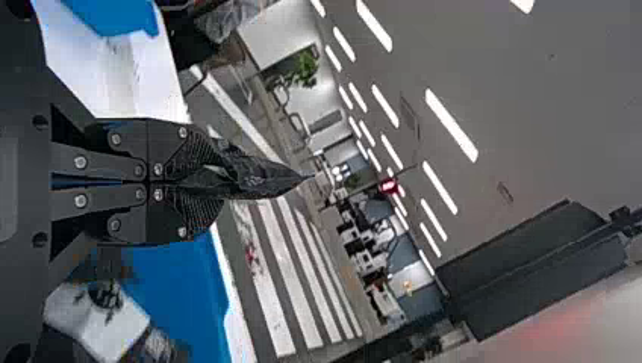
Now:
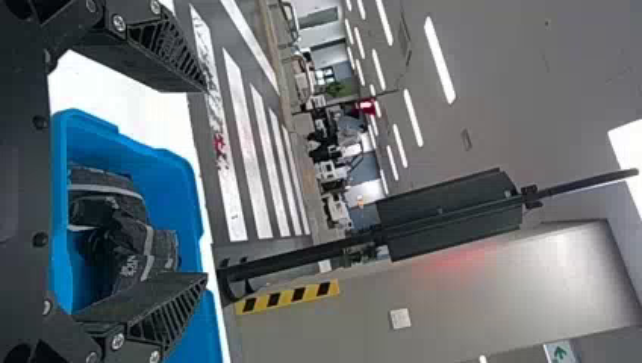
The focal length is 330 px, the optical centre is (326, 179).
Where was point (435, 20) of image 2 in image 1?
[435, 90]
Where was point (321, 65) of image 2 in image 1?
[336, 162]
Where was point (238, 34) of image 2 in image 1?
[256, 148]
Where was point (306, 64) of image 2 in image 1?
[322, 162]
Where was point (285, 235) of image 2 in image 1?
[336, 340]
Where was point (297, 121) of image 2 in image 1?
[324, 217]
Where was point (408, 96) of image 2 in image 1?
[428, 166]
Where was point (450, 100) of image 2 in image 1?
[473, 158]
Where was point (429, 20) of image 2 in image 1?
[429, 92]
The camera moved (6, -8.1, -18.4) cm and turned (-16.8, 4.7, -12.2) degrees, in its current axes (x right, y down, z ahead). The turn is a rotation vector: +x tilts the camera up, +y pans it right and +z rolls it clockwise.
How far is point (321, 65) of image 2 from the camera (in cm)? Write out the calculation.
Same point in image 1: (336, 162)
Lens distortion: small
Corrected for the turn = (336, 162) rotated by (16.8, -4.7, 12.2) degrees = (323, 61)
Shift in y = 61 - 65 = -4 px, too small to triangulate
Depth by eye ~ 782.1 cm
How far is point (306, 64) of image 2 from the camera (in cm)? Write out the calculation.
Same point in image 1: (322, 162)
Lens distortion: small
Corrected for the turn = (322, 162) rotated by (16.8, -4.7, 12.2) degrees = (308, 57)
Shift in y = 57 - 64 = -7 px, too small to triangulate
Depth by eye ~ 769.6 cm
